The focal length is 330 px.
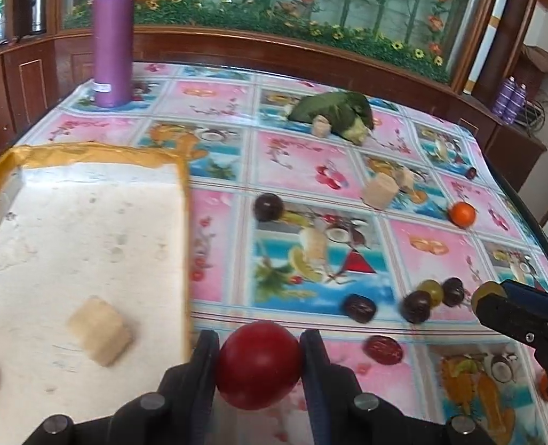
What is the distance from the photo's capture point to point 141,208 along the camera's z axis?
0.901 feet

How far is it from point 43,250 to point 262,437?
21.6 centimetres

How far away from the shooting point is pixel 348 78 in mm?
1239

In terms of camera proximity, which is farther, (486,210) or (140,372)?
(486,210)

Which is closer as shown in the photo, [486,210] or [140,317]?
[140,317]

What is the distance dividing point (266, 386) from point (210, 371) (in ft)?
0.062

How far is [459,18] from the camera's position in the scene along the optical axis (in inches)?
43.35

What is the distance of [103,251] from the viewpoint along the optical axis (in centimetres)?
23.3

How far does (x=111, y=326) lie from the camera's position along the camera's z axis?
0.158 meters

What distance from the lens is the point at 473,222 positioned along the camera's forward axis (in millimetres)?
360

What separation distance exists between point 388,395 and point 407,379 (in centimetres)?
2.2

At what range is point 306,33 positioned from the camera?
1.157 m

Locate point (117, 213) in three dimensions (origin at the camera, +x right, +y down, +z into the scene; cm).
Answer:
(-13.6, -1.0, 26.5)

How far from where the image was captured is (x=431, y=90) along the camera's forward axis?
49.41 inches

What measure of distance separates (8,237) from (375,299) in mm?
319

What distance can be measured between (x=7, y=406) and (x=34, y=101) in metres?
1.469

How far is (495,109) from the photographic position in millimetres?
1228

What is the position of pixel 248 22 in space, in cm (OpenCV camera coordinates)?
(-9.0, -79.9, 112.9)

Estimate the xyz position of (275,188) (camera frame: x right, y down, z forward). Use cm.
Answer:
(0.1, -3.6, 33.9)

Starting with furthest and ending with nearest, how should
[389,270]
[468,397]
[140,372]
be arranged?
1. [389,270]
2. [468,397]
3. [140,372]

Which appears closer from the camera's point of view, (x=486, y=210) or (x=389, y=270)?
(x=389, y=270)

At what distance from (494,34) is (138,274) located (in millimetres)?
1820

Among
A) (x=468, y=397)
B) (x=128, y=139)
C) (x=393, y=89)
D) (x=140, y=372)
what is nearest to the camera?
(x=140, y=372)
